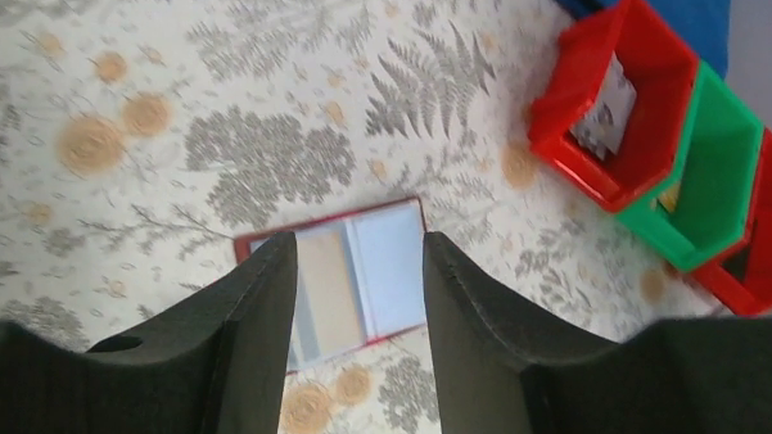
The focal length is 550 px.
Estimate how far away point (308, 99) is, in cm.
43.5
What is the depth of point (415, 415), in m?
0.441
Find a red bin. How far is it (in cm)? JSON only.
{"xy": [660, 63], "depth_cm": 57.2}
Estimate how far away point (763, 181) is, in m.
0.640
